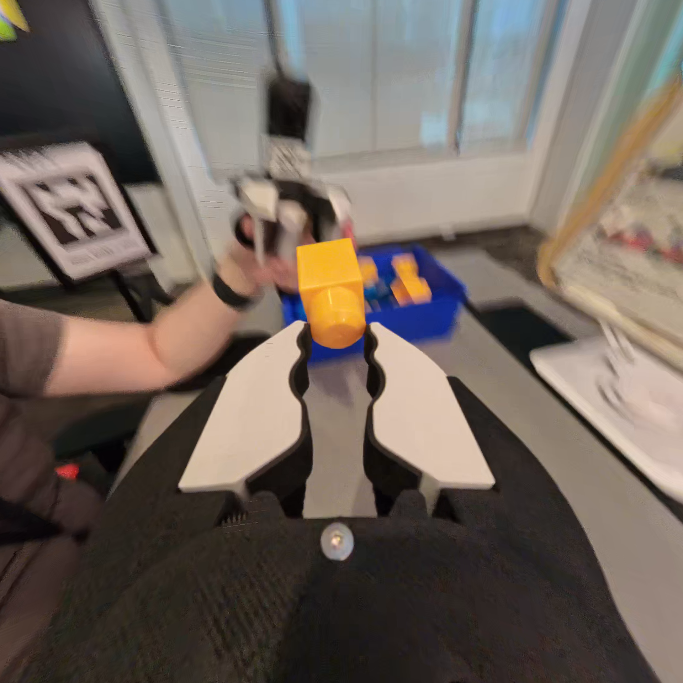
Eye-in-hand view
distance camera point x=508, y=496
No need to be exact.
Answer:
In camera coordinates, point x=508, y=496 has a depth of 6 cm.
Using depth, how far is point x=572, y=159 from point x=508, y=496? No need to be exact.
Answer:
From point x=572, y=159 to point x=508, y=496 it is 362 cm.
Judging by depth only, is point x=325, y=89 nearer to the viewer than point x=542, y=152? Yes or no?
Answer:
yes
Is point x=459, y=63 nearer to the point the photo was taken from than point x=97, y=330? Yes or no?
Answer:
no
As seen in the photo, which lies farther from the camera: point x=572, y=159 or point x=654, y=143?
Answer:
Comparing point x=654, y=143 and point x=572, y=159, the more distant object is point x=572, y=159.
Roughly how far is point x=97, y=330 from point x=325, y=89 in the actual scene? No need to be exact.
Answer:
A string stretched from point x=97, y=330 to point x=325, y=89 would measure 279 cm.
